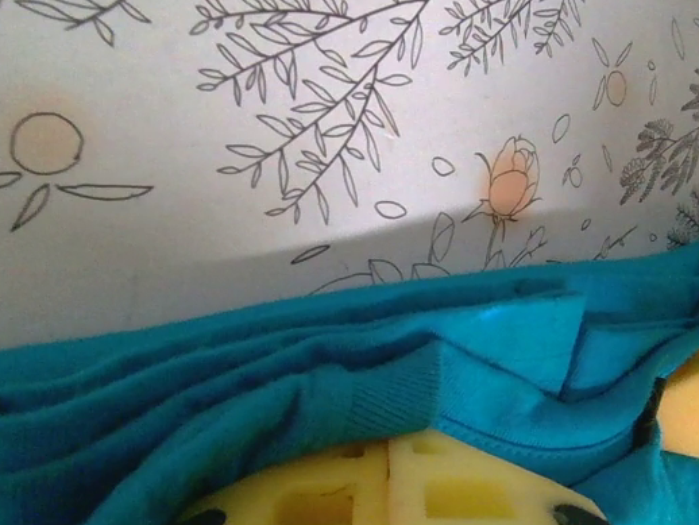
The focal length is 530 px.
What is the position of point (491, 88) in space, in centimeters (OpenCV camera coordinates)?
(3.1, -3.8, 11.2)

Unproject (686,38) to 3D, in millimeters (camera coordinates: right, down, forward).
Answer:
(101, -68, 151)

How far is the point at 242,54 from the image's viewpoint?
0.272 ft

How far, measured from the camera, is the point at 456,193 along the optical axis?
0.362ft

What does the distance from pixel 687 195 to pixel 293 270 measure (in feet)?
0.463

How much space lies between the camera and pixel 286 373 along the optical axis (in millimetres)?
82

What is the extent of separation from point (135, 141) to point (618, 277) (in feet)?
0.348

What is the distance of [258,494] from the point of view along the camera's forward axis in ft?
0.225

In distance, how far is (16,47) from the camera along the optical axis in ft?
0.223

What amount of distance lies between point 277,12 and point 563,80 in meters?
0.075

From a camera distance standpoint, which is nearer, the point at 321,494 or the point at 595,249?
the point at 321,494

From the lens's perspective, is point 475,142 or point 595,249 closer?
point 475,142

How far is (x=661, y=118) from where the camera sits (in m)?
0.149

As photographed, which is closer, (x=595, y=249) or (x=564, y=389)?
(x=564, y=389)

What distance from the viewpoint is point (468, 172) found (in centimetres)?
11.1

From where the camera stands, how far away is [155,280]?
8.1 cm

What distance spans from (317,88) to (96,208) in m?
0.040
